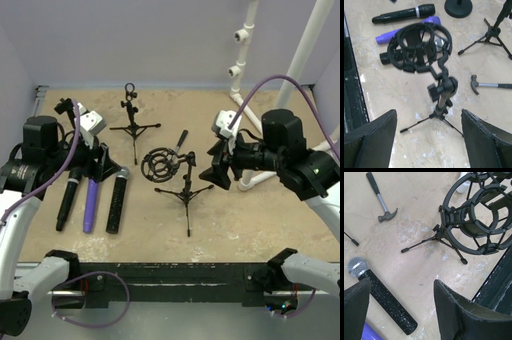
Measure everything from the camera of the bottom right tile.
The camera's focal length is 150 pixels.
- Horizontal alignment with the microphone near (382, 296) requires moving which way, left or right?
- left
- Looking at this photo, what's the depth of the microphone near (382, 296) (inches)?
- 14.3 inches
